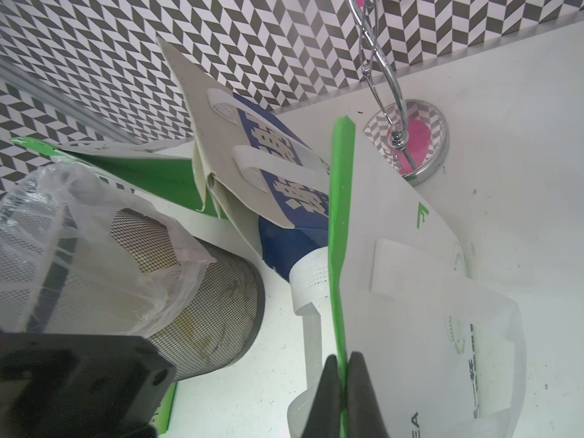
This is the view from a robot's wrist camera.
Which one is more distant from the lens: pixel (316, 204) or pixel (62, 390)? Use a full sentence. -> Between pixel (316, 204) and pixel (62, 390), the object deeper in the scene is pixel (316, 204).
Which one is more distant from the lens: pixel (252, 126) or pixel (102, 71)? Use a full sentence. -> Between pixel (252, 126) and pixel (102, 71), the object deeper in the scene is pixel (102, 71).
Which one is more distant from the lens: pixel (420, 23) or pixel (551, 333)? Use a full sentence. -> Between pixel (420, 23) and pixel (551, 333), the object deeper in the scene is pixel (420, 23).
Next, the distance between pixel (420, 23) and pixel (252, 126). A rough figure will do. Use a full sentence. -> The 3D distance between pixel (420, 23) and pixel (252, 126) comes to 0.34 m.
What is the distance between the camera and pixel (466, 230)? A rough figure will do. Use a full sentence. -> The distance from the camera to pixel (466, 230) comes out to 0.30 m.
